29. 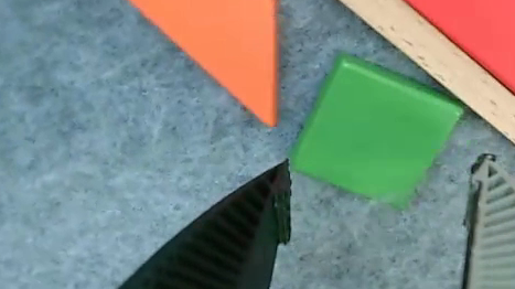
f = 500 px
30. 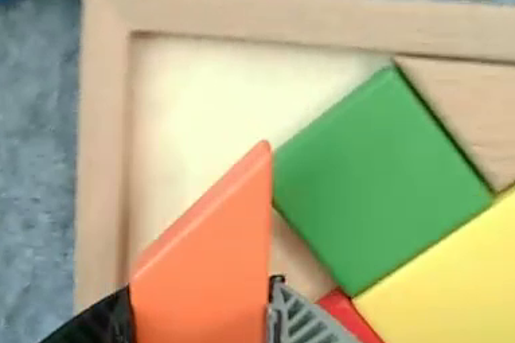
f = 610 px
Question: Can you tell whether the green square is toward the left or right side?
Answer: Right.

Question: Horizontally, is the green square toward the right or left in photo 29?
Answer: Right.

